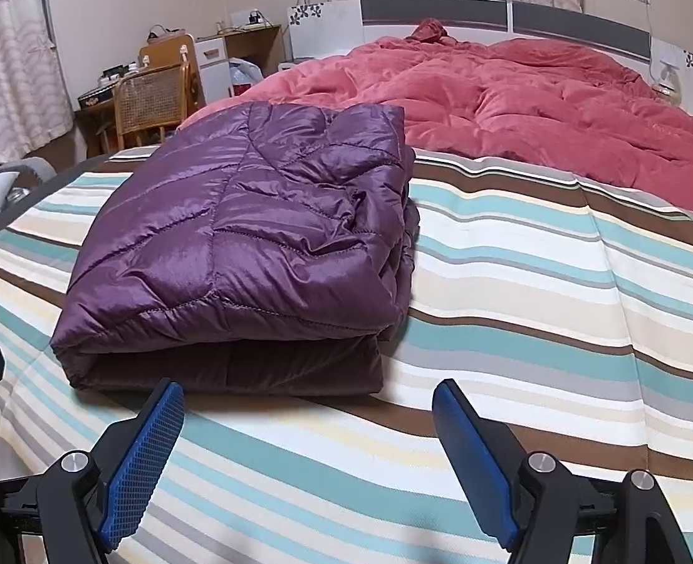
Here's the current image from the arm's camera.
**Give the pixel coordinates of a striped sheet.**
(560, 305)

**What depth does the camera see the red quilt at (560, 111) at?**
69.5 centimeters.

